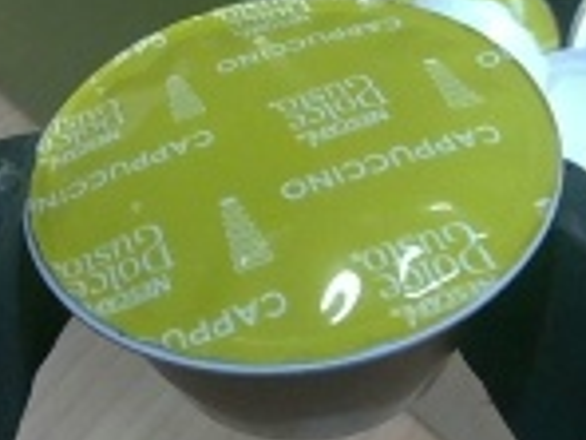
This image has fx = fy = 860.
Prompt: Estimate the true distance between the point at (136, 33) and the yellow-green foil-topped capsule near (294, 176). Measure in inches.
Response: Approximately 4.8 inches

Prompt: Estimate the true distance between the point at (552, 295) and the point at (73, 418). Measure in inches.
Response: Approximately 7.4 inches

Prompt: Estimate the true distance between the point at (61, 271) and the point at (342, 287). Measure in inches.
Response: Approximately 1.1 inches

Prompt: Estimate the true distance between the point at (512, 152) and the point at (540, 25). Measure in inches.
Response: Approximately 5.7 inches

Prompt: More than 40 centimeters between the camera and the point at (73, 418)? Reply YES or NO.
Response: NO

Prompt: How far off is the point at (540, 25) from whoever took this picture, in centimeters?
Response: Approximately 21.9 centimeters

